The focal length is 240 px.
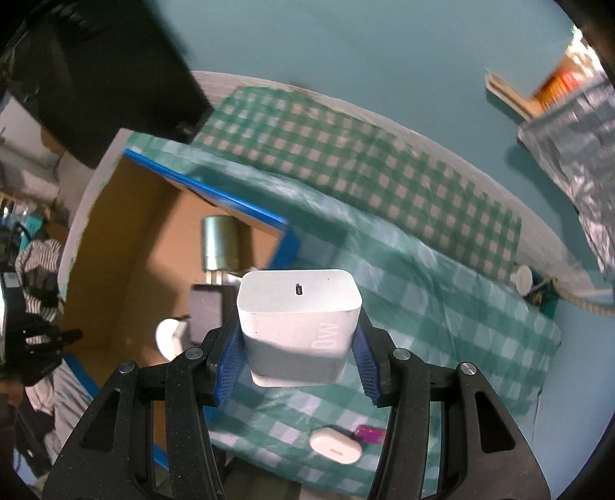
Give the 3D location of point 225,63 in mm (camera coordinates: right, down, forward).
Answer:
(-266, -680, 643)

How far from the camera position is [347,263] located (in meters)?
0.275

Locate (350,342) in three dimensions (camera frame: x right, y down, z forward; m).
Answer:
(0.025, 0.044, 0.104)

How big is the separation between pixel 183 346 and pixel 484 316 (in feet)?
1.243

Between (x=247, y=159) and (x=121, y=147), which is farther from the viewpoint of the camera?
(x=247, y=159)

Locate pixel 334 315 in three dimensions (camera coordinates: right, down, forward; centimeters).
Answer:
(1.5, 2.7, 9.4)

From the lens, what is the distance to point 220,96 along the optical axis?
0.880m

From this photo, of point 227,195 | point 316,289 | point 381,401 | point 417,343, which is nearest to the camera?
point 381,401

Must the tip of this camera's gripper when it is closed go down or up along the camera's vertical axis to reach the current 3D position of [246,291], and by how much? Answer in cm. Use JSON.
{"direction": "up", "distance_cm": 1.8}

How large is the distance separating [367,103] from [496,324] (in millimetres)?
648

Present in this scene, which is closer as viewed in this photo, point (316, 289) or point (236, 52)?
point (316, 289)

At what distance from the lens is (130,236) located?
279mm

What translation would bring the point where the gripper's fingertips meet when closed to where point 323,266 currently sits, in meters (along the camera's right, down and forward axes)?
(0.029, -0.016, 0.148)

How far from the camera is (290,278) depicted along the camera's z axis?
108 millimetres

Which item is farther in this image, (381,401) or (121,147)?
(121,147)

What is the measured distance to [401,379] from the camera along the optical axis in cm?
6.5

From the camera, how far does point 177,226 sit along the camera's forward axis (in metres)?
0.305

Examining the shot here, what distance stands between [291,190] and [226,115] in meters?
0.632

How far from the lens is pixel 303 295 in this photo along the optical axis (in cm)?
10.0

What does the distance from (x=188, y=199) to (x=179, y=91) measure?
83.6 cm

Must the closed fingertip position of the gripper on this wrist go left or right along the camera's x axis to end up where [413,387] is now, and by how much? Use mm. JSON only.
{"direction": "right", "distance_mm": 35}

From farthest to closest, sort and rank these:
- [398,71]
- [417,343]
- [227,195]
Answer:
[398,71], [417,343], [227,195]

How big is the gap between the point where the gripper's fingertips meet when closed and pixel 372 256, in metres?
0.171

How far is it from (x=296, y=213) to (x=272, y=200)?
0.117 ft

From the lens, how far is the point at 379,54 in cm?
39.4

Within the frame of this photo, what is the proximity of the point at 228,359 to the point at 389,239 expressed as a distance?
0.799 ft

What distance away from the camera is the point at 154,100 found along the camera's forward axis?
0.678 m
